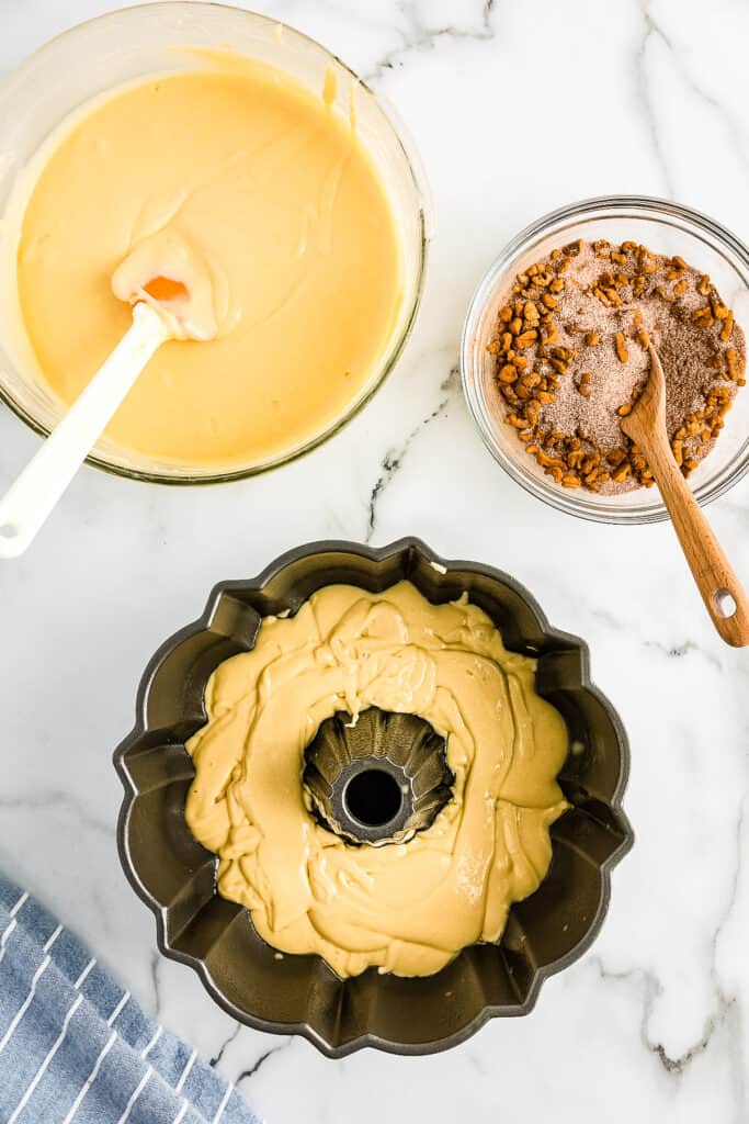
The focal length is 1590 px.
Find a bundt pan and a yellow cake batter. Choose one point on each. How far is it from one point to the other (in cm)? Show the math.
Bundt pan: at (308, 975), depth ~ 83.1 cm
Yellow cake batter: at (249, 244), depth ~ 80.9 cm
Difference in the image plane ~ 37.8 cm
Depth difference = 83.1 - 80.9 = 2.2 cm
Distance = sqrt(difference in the image plane**2 + depth difference**2) = sqrt(37.8**2 + 2.2**2) = 37.9 cm
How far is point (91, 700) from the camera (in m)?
0.895
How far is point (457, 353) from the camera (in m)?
0.887
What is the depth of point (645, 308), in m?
0.859
